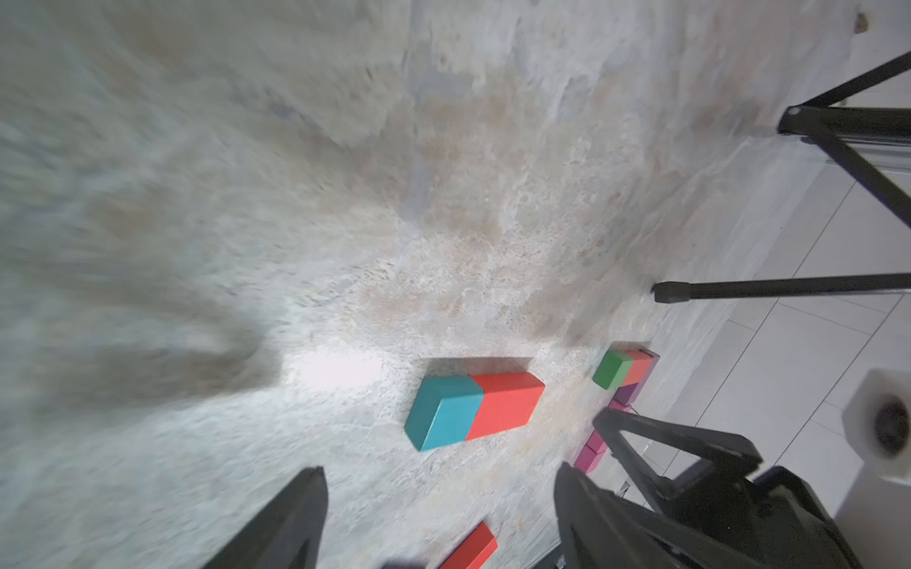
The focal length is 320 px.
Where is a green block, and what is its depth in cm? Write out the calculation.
Location: (615, 366)
Opposite edges: (603, 388), (623, 351)
Size in pixels = sqrt((623 - 603)^2 + (388 - 351)^2) = 42 px
Real size: about 3.6 cm
Depth = focal length * real size / size in pixels = 320 * 3.6 / 42 = 27.4 cm
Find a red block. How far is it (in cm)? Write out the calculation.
Location: (514, 392)
Opposite edges: (502, 374), (506, 430)
Size in pixels = sqrt((506 - 502)^2 + (430 - 374)^2) = 56 px
Real size: about 3.2 cm
Depth = focal length * real size / size in pixels = 320 * 3.2 / 56 = 18.3 cm
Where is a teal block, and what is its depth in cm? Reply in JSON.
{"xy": [447, 401], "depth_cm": 14.0}
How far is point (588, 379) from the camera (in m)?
0.282
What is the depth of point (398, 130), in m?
0.093
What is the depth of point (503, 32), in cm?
9.9
